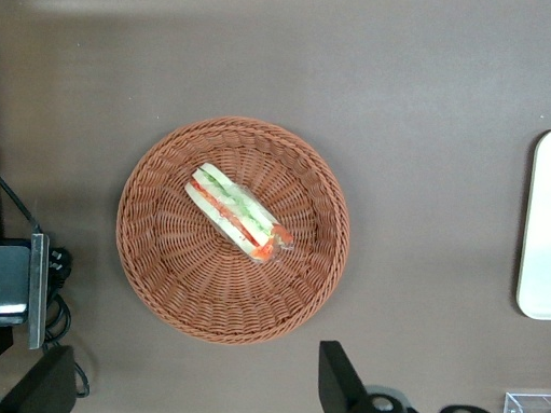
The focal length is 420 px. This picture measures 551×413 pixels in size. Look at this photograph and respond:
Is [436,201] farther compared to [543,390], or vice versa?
[543,390]

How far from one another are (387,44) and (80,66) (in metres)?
0.401

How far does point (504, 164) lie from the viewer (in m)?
0.570

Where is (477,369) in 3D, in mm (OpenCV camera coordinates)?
(295, 238, 622)

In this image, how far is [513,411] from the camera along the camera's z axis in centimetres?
63.4

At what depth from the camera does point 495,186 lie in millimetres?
575

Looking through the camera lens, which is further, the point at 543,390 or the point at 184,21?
the point at 543,390

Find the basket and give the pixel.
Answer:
(169,285)

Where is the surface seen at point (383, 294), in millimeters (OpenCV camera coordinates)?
(152, 125, 600)

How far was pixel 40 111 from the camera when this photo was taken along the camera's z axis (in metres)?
0.546

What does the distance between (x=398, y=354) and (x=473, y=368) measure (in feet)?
0.372

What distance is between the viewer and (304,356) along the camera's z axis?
2.015ft

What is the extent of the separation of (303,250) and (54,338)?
1.239ft

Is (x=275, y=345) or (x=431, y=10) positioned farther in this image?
(x=275, y=345)

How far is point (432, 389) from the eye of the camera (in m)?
0.627

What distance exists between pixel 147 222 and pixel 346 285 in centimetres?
28.9

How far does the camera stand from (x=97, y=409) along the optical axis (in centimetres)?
62.4

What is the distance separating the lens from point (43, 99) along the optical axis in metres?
0.543

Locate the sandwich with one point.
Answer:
[237, 211]
